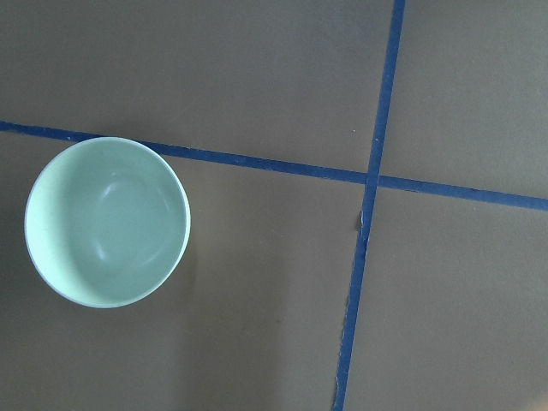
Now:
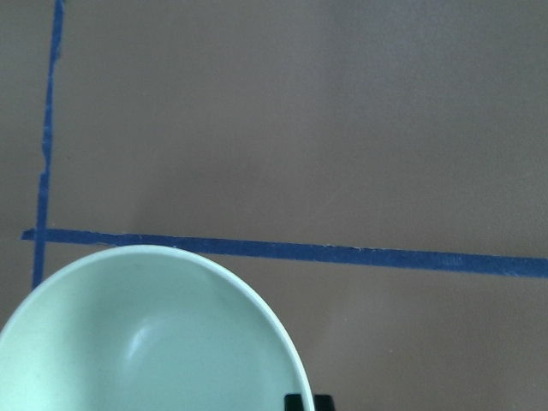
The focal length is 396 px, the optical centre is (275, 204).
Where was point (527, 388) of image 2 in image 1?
[269, 232]
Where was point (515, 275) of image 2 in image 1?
[272, 170]
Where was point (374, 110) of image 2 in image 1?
[209, 65]
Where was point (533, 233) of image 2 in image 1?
[284, 147]
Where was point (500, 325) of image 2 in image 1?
[260, 197]
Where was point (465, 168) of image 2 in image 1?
[254, 107]
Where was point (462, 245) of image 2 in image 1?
[247, 151]
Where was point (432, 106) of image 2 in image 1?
[242, 68]
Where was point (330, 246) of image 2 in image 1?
[172, 145]
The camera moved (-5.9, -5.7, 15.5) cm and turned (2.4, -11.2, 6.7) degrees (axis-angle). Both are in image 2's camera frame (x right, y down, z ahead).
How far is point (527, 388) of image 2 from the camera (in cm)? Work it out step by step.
In image 1: (269, 232)
Lens distortion: small
With the camera's turn undone = (269, 232) rotated by (-2.4, 11.2, -6.7) degrees = (352, 245)
Parallax in x = 352 - 527 = -175 px
Pixels from centre = 352 - 275 = 77 px
Depth = (focal length * move right - pixels from centre * move ahead) / parallax = (396 * (-5.9) - 77 * 15.5) / (-175) = (-2336.4 - 1193.5) / (-175) = -3529.9 / (-175) = 20.2 cm
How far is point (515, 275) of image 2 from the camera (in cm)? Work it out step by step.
In image 1: (272, 170)
Lens distortion: small
With the camera's turn undone = (272, 170) rotated by (-2.4, 11.2, -6.7) degrees = (347, 182)
Parallax in x = 347 - 515 = -168 px
Pixels from centre = 347 - 275 = 72 px
Depth = (focal length * move right - pixels from centre * move ahead) / parallax = (396 * (-5.9) - 72 * 15.5) / (-168) = (-2336.4 - 1116) / (-168) = -3452.4 / (-168) = 20.6 cm
